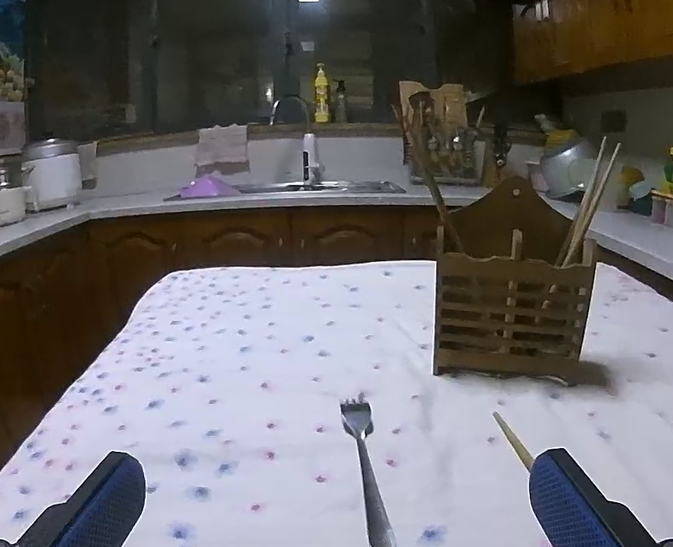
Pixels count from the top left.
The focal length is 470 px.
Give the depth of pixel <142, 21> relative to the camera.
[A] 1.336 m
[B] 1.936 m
B
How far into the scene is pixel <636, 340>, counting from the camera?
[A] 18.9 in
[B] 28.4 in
A
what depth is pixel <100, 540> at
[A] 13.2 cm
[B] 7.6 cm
B
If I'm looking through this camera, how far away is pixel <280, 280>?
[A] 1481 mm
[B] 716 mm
B
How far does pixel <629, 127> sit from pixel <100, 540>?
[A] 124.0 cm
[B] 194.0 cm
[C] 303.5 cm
B
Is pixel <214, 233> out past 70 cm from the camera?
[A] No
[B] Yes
B
